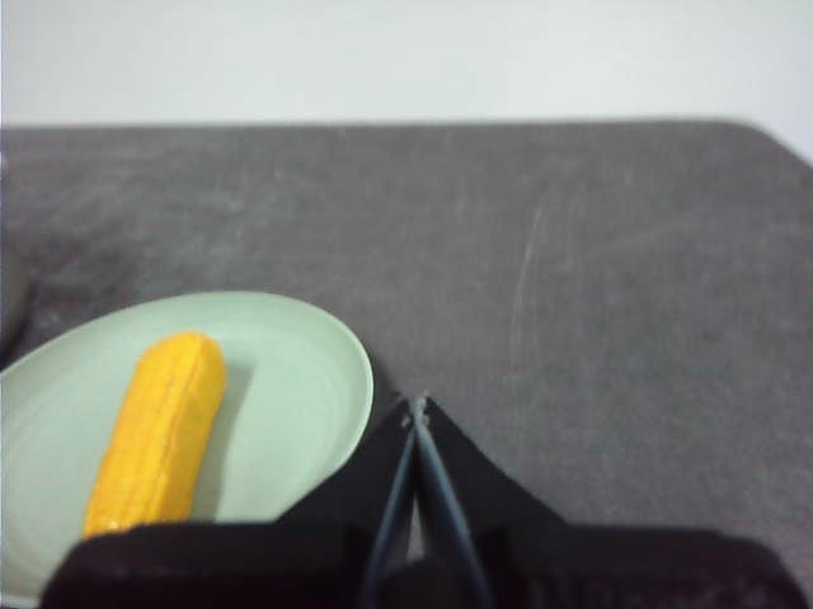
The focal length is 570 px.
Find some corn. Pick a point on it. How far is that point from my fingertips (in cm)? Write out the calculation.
Where the fingertips would meet: at (421, 440), depth ~ 12.3 cm
Corn: at (160, 433), depth ~ 24.2 cm
Forward = object depth - fingertip depth = 24.2 - 12.3 = 11.9 cm
Right of the fingertips ~ -10.9 cm
Down from the fingertips ~ 2.5 cm
Straight-line distance = sqrt(forward**2 + right**2 + down**2) = sqrt(11.9**2 + (-10.9)**2 + 2.5**2) = 16.3 cm
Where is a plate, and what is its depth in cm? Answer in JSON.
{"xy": [305, 379], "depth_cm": 31.6}
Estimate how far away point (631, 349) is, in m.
0.337
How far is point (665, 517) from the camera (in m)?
0.244
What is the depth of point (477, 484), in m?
0.091
